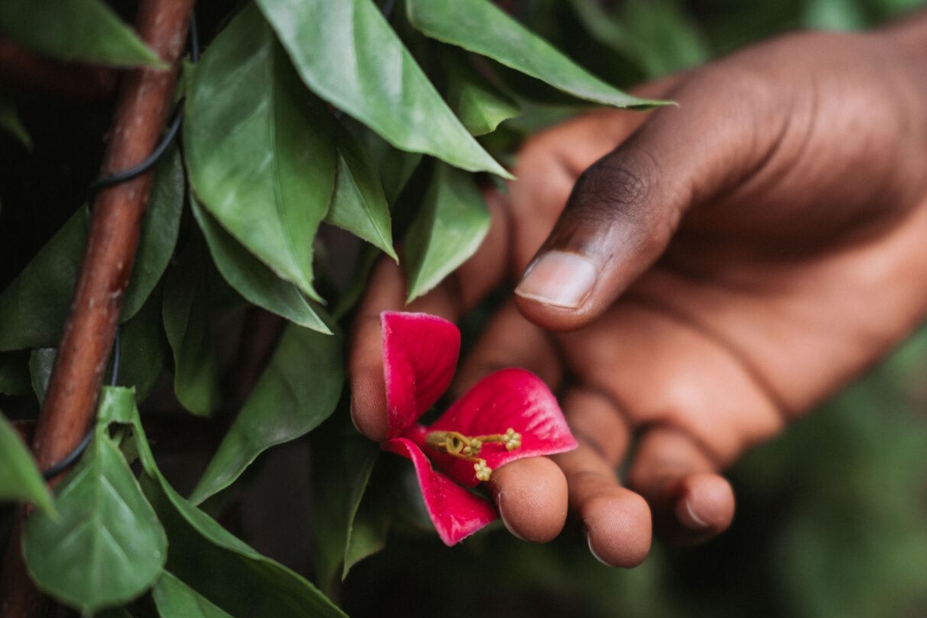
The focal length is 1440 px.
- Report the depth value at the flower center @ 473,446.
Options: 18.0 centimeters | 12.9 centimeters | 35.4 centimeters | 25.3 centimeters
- 35.4 centimeters
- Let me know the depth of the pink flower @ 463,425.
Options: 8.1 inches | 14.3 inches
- 14.3 inches
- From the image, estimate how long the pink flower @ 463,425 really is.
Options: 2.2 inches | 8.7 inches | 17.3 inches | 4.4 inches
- 2.2 inches
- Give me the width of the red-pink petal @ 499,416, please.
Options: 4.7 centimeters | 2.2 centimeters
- 2.2 centimeters
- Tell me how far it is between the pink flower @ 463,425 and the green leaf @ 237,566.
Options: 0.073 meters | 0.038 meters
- 0.073 meters
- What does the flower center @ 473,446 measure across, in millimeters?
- 11 millimeters
